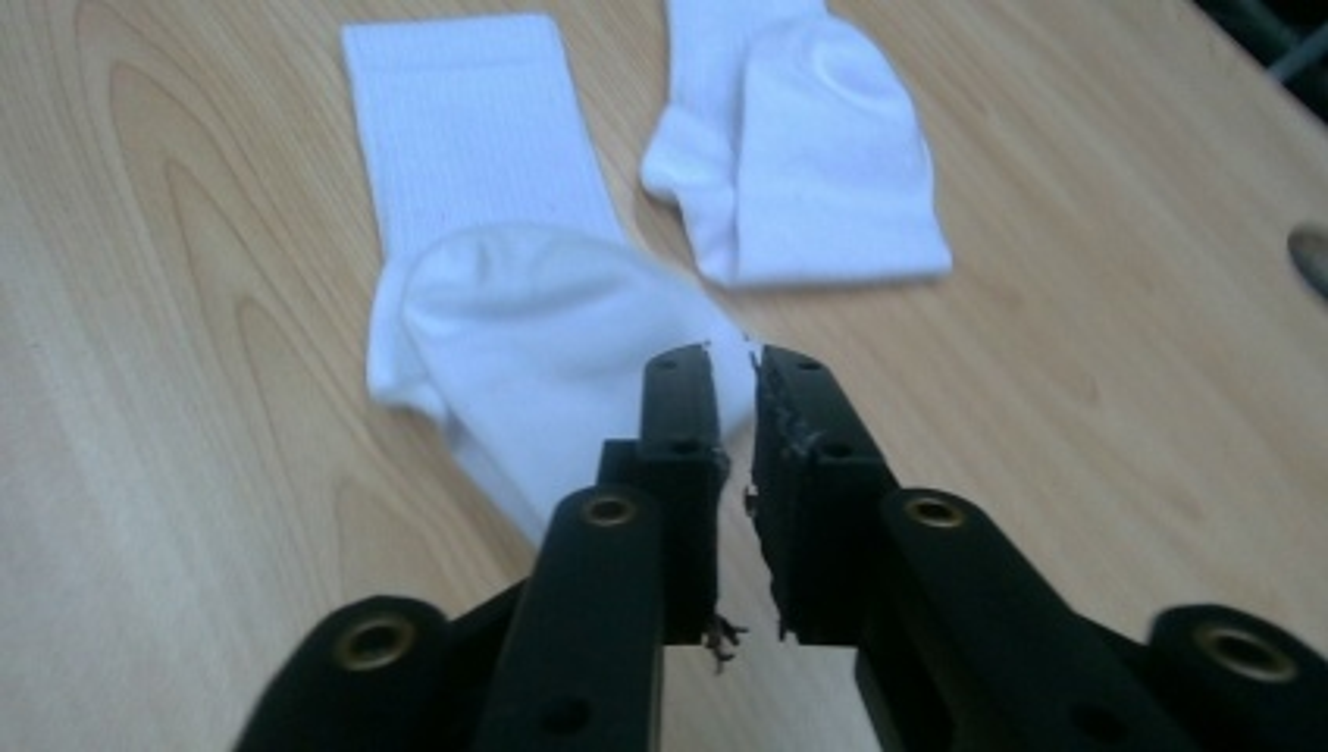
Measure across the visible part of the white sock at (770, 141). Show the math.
Physical size ≈ 9.9 cm
Endpoints: (651, 146), (920, 136)
Size in pixels = √((920 - 651)² + (146 - 136)²) = 269 px
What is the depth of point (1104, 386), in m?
0.243
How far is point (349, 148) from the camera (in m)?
0.207
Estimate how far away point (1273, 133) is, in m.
0.337
